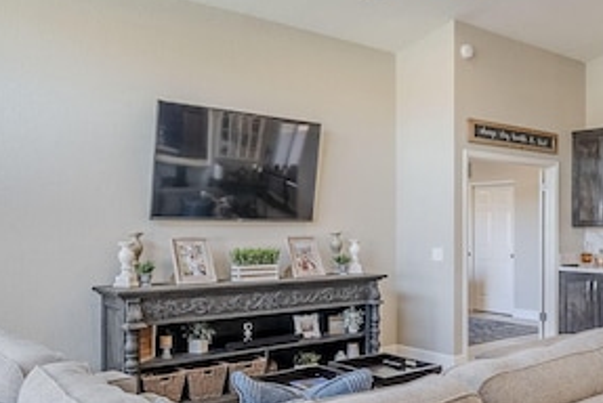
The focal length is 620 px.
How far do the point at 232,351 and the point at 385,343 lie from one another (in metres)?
1.95

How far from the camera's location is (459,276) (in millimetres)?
5697

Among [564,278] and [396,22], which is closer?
[396,22]

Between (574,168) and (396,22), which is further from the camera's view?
(574,168)

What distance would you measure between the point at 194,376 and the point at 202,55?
2.49 meters

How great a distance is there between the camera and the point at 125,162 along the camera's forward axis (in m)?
4.67

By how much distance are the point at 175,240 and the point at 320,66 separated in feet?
6.97

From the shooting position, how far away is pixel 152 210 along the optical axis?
474 cm

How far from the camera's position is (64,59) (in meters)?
4.41

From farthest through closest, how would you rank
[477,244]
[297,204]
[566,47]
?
[477,244], [566,47], [297,204]

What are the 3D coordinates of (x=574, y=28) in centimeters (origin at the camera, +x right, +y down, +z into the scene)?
(276, -174, 624)

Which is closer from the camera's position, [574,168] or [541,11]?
[541,11]

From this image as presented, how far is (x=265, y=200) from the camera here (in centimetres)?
528

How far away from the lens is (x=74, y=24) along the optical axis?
4.46 m

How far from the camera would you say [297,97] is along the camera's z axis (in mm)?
5581

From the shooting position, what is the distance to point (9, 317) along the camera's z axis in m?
4.13

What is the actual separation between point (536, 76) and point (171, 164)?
407 centimetres

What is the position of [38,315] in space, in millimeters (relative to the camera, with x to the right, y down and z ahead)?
(-1754, 773, 4238)

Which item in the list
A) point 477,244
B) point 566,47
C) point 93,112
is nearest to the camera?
point 93,112

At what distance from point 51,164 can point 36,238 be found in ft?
1.67

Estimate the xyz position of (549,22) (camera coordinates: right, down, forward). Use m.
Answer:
(2.41, -1.73, 6.02)

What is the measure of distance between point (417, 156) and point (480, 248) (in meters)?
3.77

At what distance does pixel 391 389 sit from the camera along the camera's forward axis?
1596mm
